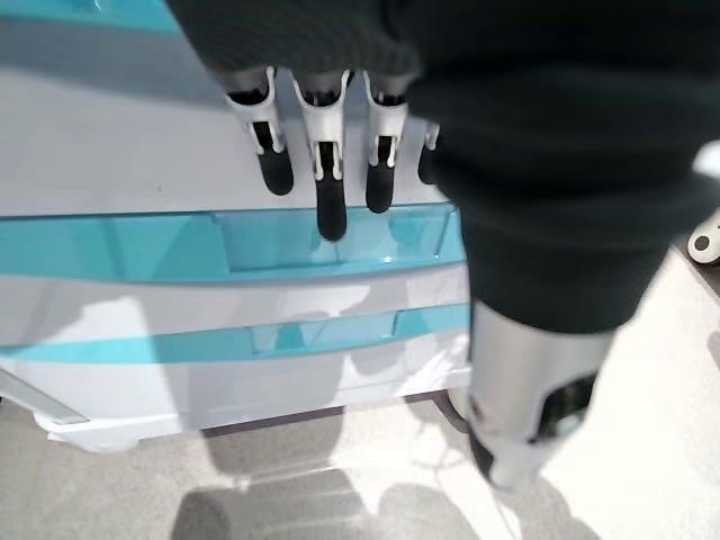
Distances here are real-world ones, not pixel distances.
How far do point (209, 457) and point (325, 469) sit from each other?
6.57 inches

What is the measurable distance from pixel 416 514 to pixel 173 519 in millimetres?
326

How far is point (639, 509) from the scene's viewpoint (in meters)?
0.53

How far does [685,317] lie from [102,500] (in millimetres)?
1158

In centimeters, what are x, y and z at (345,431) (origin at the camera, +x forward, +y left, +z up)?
(54.2, 1.3, -20.9)

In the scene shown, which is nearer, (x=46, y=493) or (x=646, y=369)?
(x=46, y=493)

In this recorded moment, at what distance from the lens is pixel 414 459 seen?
0.53 metres

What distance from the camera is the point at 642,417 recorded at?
2.047 feet

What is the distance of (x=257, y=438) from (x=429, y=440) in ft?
0.88

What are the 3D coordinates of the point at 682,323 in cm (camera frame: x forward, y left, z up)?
(78.2, -73.7, -5.7)

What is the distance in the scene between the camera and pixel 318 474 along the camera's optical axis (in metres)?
0.50

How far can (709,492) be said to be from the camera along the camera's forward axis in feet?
1.83

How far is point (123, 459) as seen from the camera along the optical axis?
1.582 ft

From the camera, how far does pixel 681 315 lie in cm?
79.7

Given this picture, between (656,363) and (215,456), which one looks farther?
(656,363)

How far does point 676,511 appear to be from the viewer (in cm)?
53.4

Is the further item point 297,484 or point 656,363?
point 656,363
